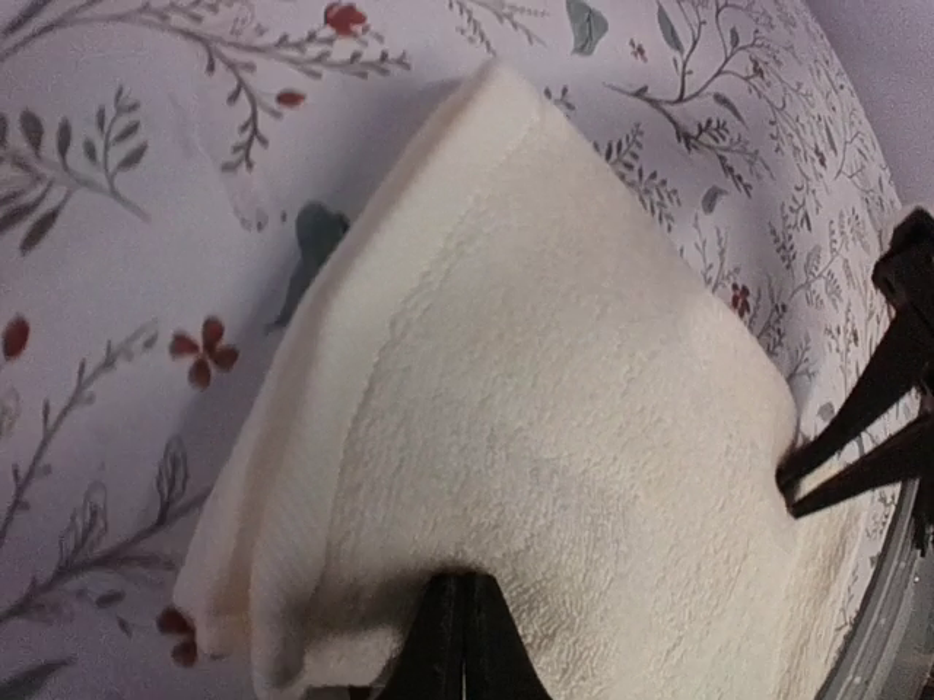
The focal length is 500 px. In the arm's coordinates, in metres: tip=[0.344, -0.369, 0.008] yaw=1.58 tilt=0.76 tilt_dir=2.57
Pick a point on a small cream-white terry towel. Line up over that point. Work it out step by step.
Small cream-white terry towel: at (511, 393)
Where the gripper would land: (450, 586)
Error right in the picture: about 0.010 m
Error up in the picture: about 0.043 m
Picture right, in the arm's axes = (cos(yaw), sin(yaw)) = (cos(1.58), sin(1.58)) = (-0.009, 1.000)
Picture up, in the arm's axes = (-sin(yaw), cos(yaw)) = (-1.000, -0.009)
Move = error right * picture right + error up * picture up = 0.010 * (-0.009, 1.000) + 0.043 * (-1.000, -0.009) = (-0.043, 0.010) m
Goal = tip + move = (0.344, -0.369) + (-0.043, 0.010) = (0.301, -0.359) m
Distance to move = sqrt((-0.043)^2 + 0.010^2) = 0.044 m
Lined up to begin with (within 0.02 m)? 0.044 >= 0.02, so no
